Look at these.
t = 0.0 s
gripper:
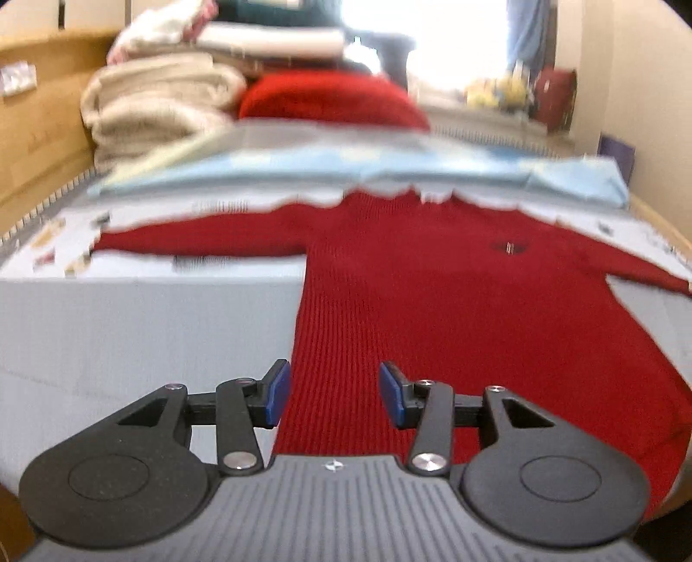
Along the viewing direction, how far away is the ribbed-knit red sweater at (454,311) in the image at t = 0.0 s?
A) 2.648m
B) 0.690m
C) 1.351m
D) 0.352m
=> D) 0.352m
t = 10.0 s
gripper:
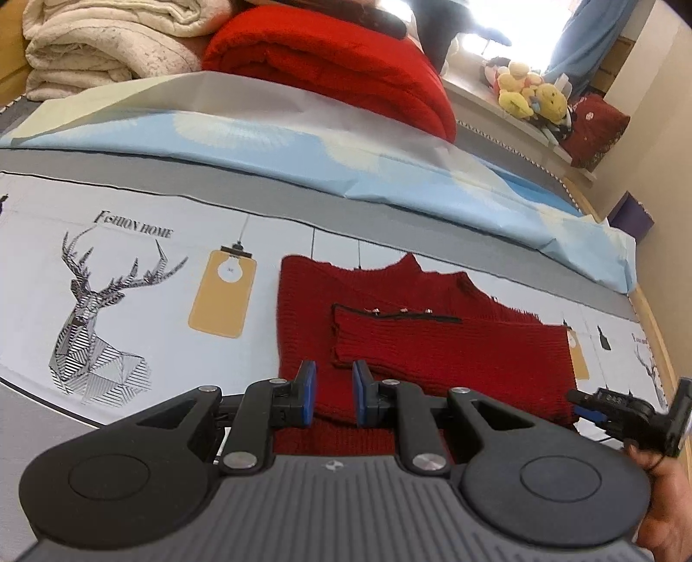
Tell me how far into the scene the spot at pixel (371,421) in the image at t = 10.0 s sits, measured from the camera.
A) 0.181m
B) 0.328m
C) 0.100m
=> C) 0.100m
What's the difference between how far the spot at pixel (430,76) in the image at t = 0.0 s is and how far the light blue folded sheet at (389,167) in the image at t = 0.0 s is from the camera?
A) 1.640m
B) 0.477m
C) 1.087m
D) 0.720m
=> C) 1.087m
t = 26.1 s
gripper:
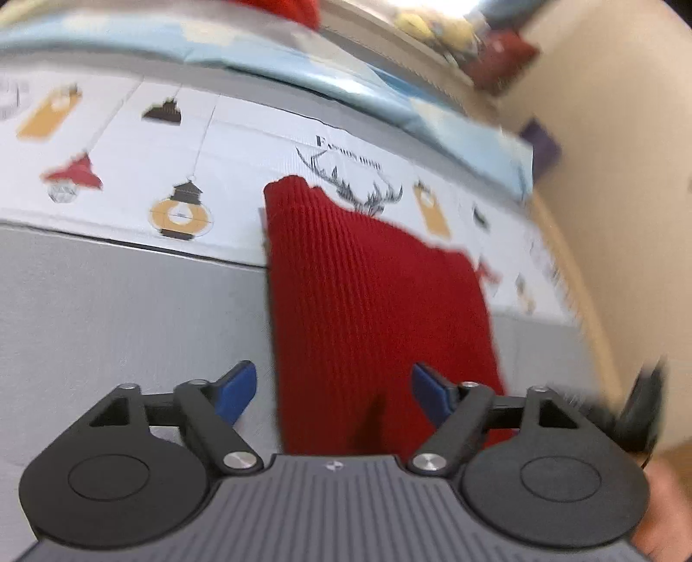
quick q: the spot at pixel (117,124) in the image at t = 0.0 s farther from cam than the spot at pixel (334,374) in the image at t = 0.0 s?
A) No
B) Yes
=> B) Yes
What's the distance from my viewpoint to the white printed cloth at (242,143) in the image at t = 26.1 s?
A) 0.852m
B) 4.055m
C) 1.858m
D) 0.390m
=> D) 0.390m
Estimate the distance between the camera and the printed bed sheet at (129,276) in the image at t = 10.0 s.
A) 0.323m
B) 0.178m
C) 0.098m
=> A) 0.323m
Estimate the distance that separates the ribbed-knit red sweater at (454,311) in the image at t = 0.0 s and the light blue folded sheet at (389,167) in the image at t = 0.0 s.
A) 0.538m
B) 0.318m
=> A) 0.538m
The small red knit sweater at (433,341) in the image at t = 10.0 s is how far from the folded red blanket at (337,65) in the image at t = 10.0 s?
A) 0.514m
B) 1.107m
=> A) 0.514m
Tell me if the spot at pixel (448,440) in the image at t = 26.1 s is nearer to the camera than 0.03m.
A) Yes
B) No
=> B) No
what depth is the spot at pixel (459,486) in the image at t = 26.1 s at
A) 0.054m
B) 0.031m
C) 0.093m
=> A) 0.054m
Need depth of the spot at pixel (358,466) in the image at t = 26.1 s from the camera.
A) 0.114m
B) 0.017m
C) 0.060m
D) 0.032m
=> C) 0.060m
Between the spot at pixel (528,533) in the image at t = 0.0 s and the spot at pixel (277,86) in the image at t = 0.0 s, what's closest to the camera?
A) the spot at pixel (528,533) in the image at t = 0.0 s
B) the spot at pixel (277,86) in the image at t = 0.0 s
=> A) the spot at pixel (528,533) in the image at t = 0.0 s
